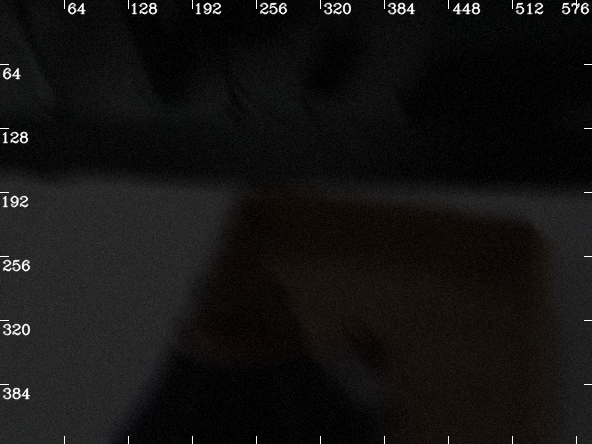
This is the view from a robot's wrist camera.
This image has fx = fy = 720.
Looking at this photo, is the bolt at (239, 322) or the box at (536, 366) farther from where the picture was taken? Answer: the box
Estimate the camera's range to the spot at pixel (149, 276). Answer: around 41.2cm
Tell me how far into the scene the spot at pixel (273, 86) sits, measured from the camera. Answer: around 154.3cm
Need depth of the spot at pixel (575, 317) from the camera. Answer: around 36.7cm
